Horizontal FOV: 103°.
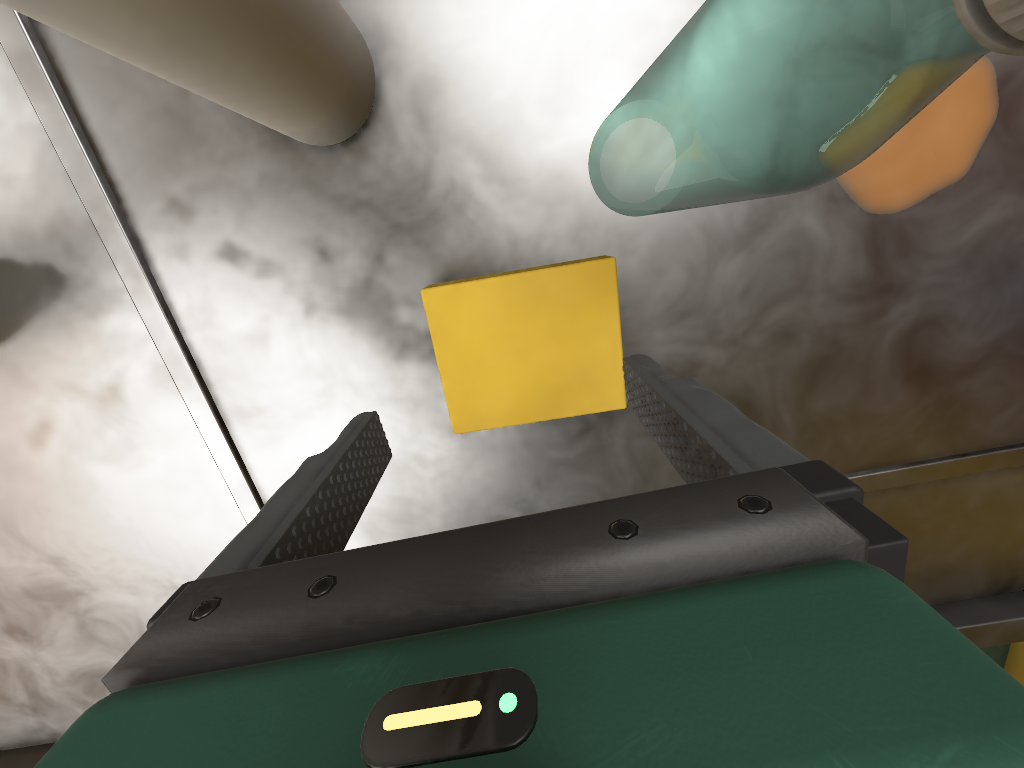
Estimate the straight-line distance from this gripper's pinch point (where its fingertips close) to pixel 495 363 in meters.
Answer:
0.08

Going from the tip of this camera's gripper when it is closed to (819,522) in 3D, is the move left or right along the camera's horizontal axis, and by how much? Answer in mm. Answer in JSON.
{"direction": "right", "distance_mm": 48}

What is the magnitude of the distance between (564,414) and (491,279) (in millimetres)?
101

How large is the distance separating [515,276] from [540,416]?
94 mm

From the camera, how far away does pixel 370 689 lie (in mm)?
49

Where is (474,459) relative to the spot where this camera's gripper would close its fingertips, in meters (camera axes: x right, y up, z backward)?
(-0.025, -0.047, -0.132)

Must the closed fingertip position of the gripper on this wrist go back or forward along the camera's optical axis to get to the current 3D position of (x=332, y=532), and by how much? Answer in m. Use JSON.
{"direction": "back", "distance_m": 0.056}

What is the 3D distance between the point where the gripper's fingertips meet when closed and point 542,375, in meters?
0.09

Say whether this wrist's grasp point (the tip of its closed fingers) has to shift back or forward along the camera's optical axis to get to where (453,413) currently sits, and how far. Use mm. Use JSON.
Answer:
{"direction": "forward", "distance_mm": 92}

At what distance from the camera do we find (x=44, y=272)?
267 millimetres

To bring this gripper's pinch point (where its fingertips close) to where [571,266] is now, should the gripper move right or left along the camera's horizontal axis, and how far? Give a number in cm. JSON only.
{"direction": "right", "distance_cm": 4.0}

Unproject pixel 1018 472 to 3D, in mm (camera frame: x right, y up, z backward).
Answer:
(405, -71, -329)

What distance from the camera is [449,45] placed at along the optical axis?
229 millimetres

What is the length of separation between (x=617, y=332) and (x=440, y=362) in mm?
114

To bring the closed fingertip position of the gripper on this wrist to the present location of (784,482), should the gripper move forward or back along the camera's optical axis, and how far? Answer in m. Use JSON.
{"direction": "back", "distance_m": 0.118}

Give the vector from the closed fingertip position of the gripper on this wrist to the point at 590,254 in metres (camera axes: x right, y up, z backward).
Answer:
(0.055, 0.095, -0.082)

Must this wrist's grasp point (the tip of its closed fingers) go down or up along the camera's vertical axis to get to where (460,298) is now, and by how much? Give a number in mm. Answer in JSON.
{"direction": "up", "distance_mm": 63}

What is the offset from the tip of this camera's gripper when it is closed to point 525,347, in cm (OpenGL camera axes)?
(1.3, 3.4, -7.7)

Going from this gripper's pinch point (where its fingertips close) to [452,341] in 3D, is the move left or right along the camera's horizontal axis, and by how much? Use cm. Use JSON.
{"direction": "left", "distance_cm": 3.4}

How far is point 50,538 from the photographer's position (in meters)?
0.34
